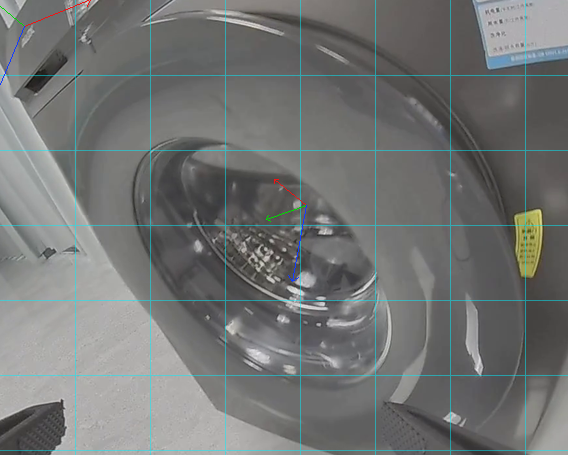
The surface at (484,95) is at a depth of 196 mm.
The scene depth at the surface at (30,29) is 309 mm.
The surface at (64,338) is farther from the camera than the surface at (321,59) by 1030 mm.
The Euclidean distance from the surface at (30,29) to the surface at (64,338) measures 1384 mm.
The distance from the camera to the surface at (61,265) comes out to 2146 mm.
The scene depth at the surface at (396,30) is 196 mm.
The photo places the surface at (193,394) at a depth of 818 mm.
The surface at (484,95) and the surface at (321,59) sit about 111 mm from each other.
